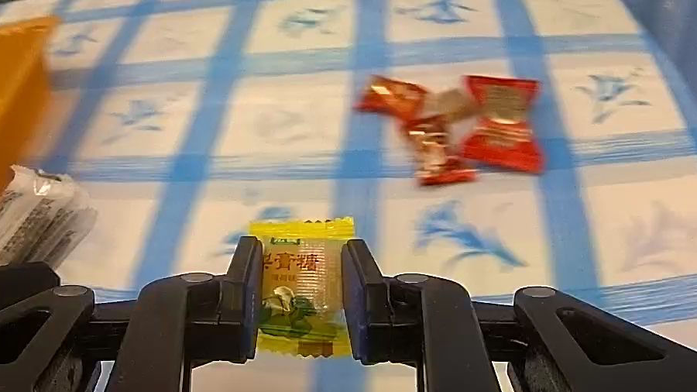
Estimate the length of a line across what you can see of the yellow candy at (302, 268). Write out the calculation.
Actual size ≈ 3.4 cm
Edges: (300, 220), (308, 357)
Size in the image = √((308 - 300)² + (357 - 220)²) = 137 px
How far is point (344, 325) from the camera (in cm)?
12.9
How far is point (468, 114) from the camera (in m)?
0.379
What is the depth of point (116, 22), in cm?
56.9
